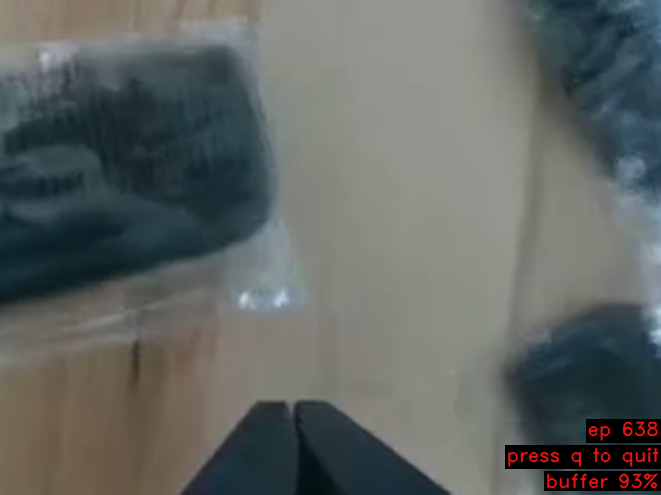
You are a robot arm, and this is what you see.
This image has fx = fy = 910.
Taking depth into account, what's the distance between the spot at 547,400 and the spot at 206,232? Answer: Straight line: 2.2 inches.
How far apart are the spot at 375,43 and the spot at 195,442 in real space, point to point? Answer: About 2.4 inches.
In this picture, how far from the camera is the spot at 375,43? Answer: It's roughly 5.2 inches from the lens.
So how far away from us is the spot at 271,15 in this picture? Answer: Depth: 4.9 inches.
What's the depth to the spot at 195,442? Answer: Close to 4.7 inches.
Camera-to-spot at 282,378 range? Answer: The spot at 282,378 sits about 4.8 inches away.
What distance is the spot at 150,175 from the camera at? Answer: 4.6 inches.
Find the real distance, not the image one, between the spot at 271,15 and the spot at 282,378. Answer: Somewhere around 1.9 inches.
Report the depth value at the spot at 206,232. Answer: Estimated at 4.7 inches.
